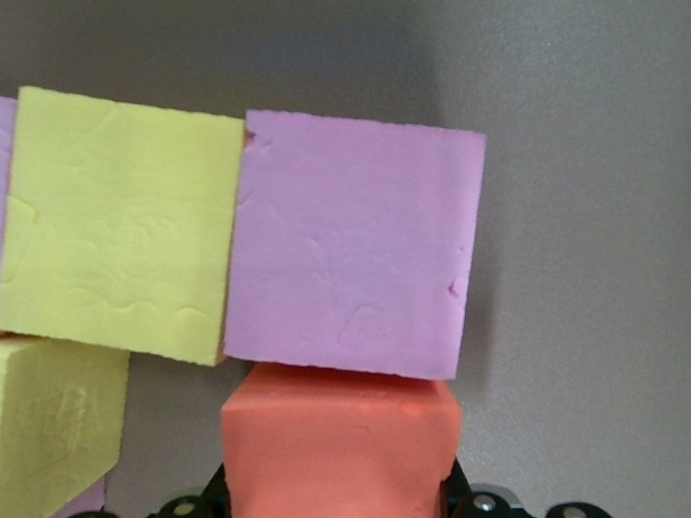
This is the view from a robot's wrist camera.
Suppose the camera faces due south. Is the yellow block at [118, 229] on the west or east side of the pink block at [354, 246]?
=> East.
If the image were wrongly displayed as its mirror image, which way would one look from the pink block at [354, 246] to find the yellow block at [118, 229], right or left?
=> Right.
